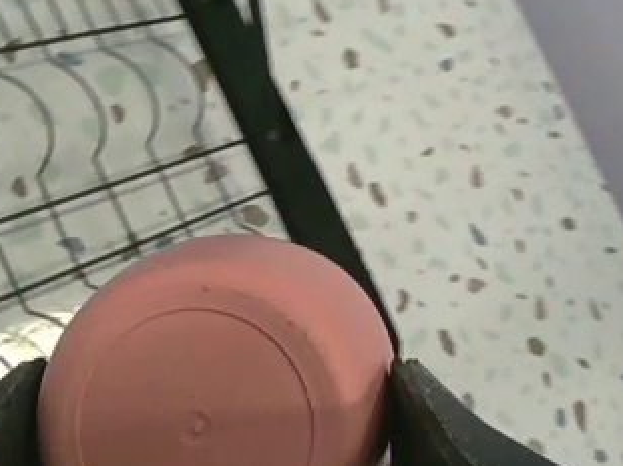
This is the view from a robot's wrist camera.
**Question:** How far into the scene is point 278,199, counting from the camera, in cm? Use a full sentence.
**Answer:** From where the picture was taken, point 278,199 is about 48.9 cm away.

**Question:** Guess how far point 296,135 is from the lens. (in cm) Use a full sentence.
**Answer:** In this image, the depth of point 296,135 is roughly 46.3 cm.

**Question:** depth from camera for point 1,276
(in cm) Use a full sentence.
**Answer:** The camera sees point 1,276 at a depth of 40.0 cm.

